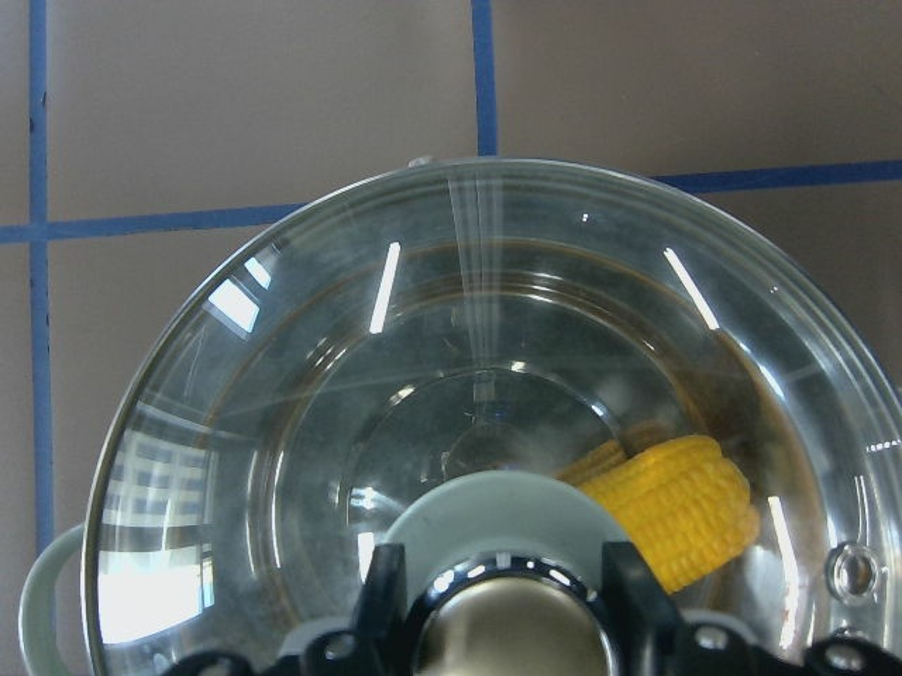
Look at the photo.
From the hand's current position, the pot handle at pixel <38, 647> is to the left.
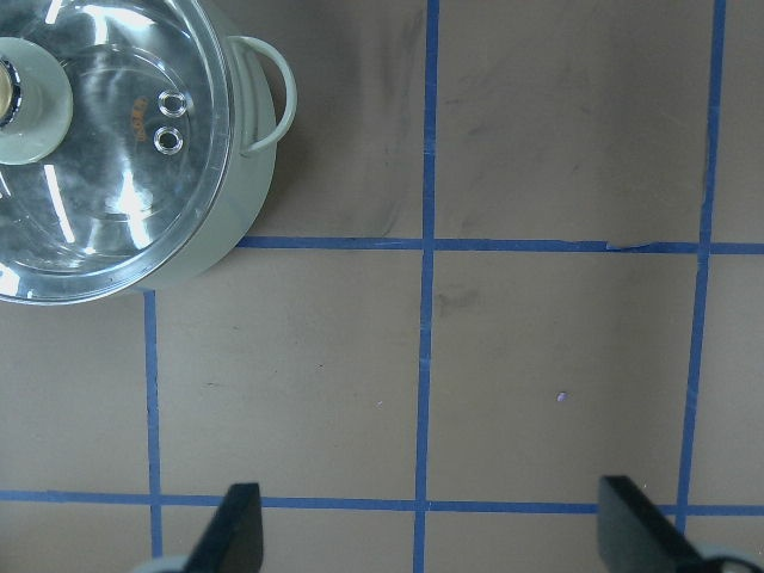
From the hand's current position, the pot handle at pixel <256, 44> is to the left.
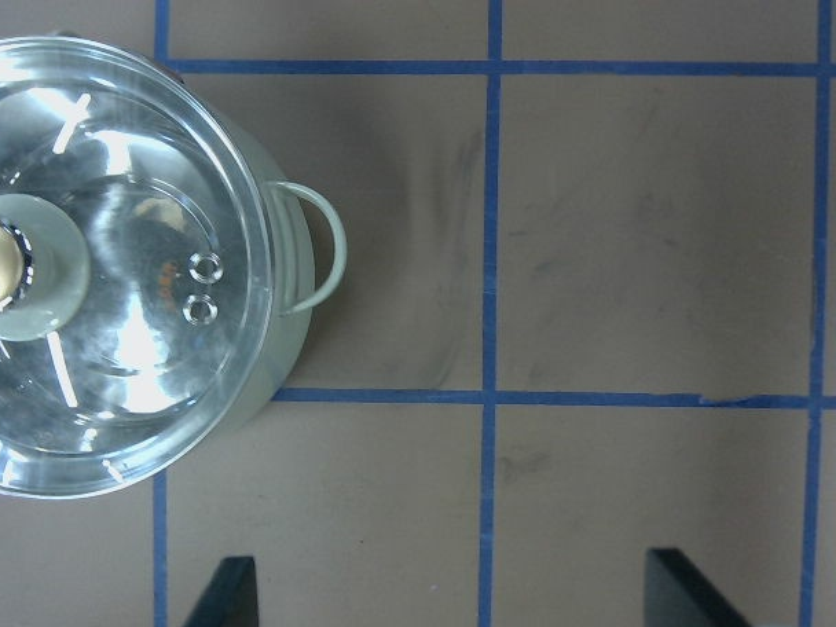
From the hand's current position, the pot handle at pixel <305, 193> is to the left.
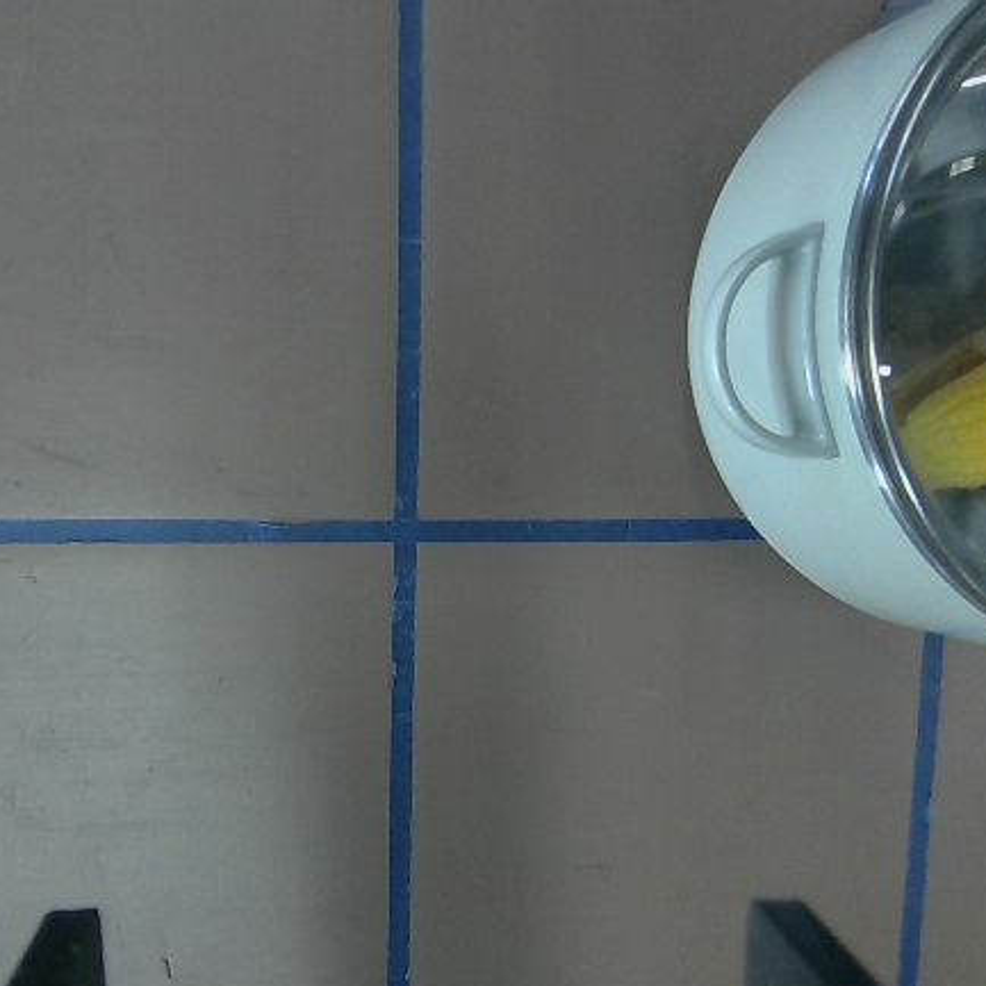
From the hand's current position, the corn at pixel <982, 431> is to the right.
